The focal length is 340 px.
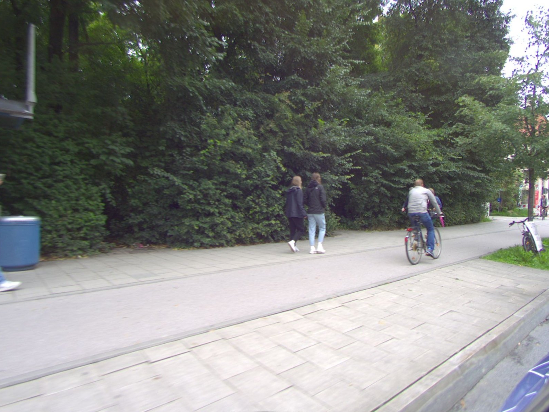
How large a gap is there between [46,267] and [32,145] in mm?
2428

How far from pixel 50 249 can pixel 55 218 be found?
0.65 m

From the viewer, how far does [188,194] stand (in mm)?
7863

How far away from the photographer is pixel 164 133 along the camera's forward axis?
8610mm

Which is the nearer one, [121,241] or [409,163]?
[121,241]

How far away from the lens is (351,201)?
13961mm

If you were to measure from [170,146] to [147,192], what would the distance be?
134 cm

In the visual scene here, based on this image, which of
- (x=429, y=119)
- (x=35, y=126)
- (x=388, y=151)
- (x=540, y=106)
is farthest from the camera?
(x=429, y=119)

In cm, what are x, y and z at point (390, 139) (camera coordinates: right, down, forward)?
(470, -258, 1393)

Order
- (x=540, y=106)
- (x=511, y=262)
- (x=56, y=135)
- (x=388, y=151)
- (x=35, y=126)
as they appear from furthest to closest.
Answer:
(x=388, y=151), (x=540, y=106), (x=511, y=262), (x=56, y=135), (x=35, y=126)

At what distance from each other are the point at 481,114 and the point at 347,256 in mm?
4686

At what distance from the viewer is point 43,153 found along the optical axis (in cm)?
661

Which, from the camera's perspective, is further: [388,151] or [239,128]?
[388,151]

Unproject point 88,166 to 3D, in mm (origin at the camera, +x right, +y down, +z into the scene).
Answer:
(-4063, -839, 7336)

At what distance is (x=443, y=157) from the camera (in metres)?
14.3

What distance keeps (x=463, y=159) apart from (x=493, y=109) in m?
9.16

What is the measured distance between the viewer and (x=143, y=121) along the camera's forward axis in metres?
9.12

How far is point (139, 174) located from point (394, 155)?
10.2 m

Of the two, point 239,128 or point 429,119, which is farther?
point 429,119

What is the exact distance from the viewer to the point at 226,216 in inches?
335

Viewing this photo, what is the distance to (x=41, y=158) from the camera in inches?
258

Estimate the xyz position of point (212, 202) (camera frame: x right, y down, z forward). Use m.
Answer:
(-1.50, -0.08, 8.13)

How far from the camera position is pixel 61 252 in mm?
6662
